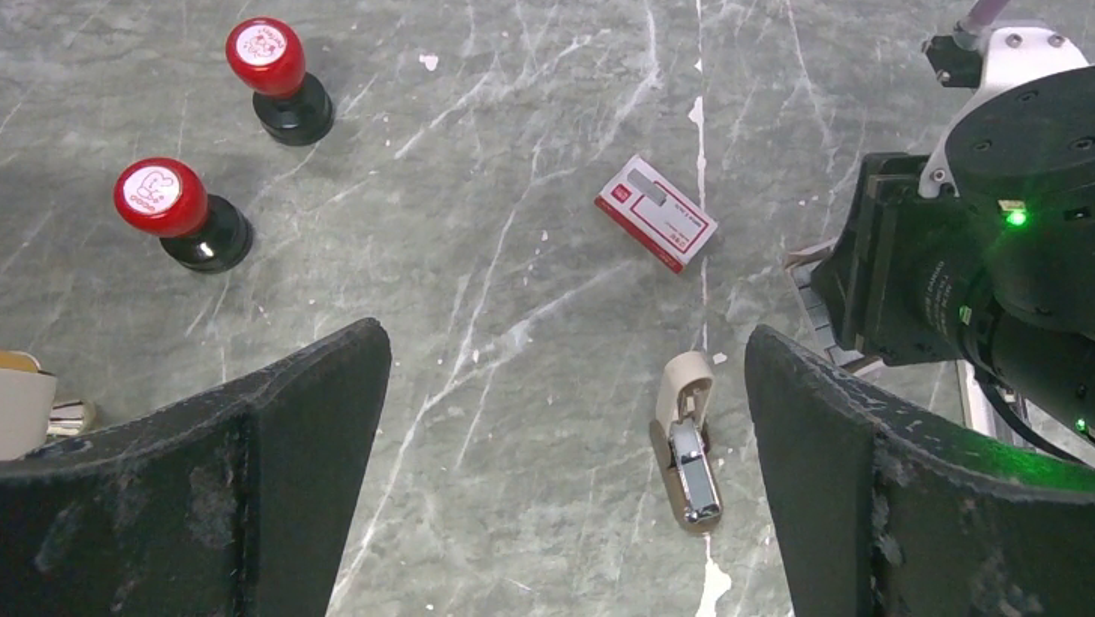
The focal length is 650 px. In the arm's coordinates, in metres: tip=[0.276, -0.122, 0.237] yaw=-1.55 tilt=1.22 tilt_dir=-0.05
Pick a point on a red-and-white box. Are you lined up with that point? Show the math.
Red-and-white box: pixel (643, 202)
Where the gripper would land if lowered vertically: (502, 417)
Offset right in the picture ≈ 0.078 m
Offset up in the picture ≈ 0.128 m
Picture right, in the arm's axes = (cos(yaw), sin(yaw)) = (cos(-1.55), sin(-1.55)) = (0.021, -1.000)
Picture up, in the arm's axes = (-sin(yaw), cos(yaw)) = (1.000, 0.021)
Move = offset right × picture right + offset up × picture up = 0.078 × (0.021, -1.000) + 0.128 × (1.000, 0.021) = (0.130, -0.075) m
Goal = tip + move = (0.276, -0.122) + (0.130, -0.075) = (0.406, -0.197) m
Length of the move = √(0.130² + (-0.075)²) = 0.150 m
Lined up (within 0.02 m)? 0.150 ≥ 0.02, so no
